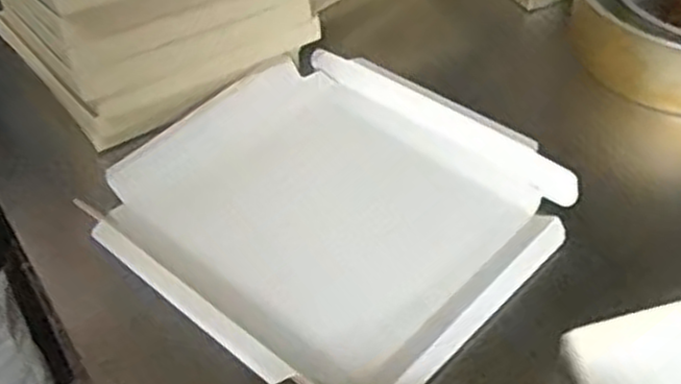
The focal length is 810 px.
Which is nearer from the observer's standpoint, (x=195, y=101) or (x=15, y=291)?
(x=195, y=101)

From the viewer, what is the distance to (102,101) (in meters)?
0.68

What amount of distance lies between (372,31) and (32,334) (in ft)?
2.11

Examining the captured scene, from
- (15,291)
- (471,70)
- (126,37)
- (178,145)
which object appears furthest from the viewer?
(15,291)

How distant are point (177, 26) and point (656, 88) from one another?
1.496ft

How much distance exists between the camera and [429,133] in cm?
75.3

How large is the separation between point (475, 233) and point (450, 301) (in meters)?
0.09

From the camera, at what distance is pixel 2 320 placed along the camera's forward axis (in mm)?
1111

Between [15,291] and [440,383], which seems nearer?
[440,383]

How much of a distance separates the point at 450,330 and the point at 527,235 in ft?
0.40

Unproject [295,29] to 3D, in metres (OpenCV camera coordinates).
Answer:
(-0.041, -0.149, 0.746)

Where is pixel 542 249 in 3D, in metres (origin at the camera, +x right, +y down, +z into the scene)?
(0.159, 0.046, 0.634)

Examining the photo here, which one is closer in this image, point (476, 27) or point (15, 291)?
point (476, 27)

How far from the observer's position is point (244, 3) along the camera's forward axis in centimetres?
68.8

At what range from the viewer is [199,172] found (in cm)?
72.5

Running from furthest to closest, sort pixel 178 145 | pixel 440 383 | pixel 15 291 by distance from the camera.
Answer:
1. pixel 15 291
2. pixel 178 145
3. pixel 440 383

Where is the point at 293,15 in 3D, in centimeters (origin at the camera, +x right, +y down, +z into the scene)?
(-4.2, -15.8, 72.8)

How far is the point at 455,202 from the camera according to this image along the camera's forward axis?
0.70m

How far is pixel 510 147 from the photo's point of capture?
712 mm

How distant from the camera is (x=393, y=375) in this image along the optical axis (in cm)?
55.4

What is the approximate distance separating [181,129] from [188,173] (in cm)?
4.8

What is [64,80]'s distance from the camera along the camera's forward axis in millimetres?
677

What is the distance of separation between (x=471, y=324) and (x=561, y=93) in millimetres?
410
